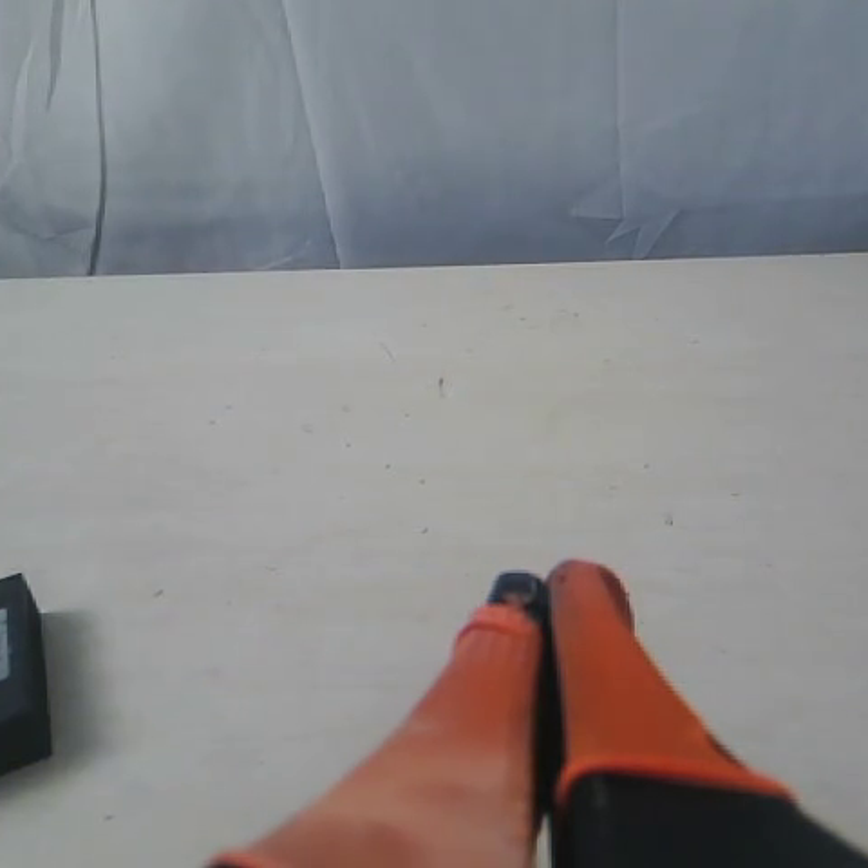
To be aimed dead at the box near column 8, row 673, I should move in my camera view down.
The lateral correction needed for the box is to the left.
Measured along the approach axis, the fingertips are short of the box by 0.17 m.
